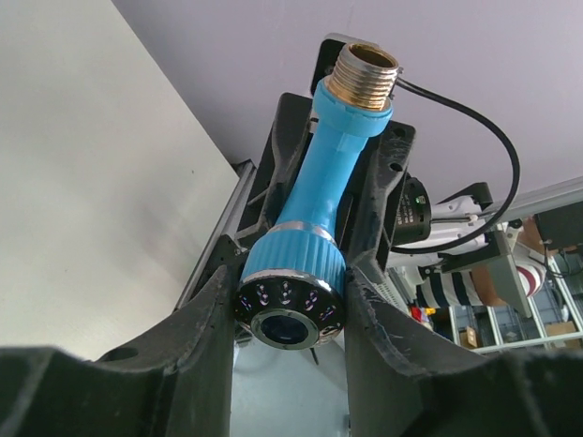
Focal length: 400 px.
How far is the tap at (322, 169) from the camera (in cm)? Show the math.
Actual span ≈ 10.1 cm
Edge pixels: (281, 348), (351, 43)
Span in the image = √((351 - 281)² + (348 - 43)²) = 313 px
Distance from the camera = focal length × actual span / span in the image = 400 × 10.1 / 313 = 12.9 cm
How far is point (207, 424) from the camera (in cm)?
8.0
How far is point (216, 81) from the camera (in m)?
0.722
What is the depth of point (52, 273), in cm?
40.2
